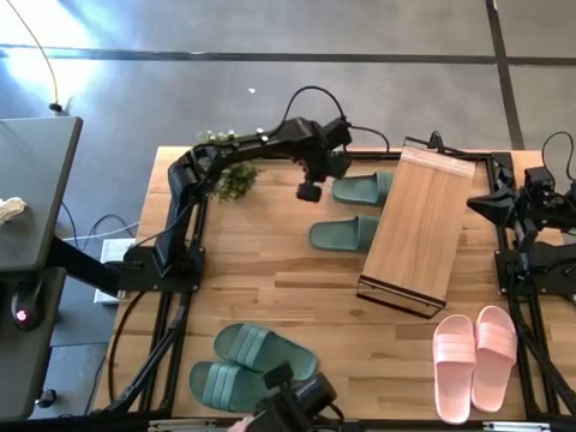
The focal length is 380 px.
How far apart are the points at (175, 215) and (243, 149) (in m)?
0.212
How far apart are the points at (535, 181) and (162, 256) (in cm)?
81.9
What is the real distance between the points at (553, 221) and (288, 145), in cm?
53.4
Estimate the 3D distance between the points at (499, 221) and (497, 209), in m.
0.024
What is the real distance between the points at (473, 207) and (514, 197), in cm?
7.7
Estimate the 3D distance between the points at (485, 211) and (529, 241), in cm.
9.6
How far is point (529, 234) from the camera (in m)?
0.614
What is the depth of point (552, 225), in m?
0.684
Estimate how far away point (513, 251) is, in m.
0.650
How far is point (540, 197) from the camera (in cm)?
62.6
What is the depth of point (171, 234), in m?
0.865
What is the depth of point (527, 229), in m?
0.613
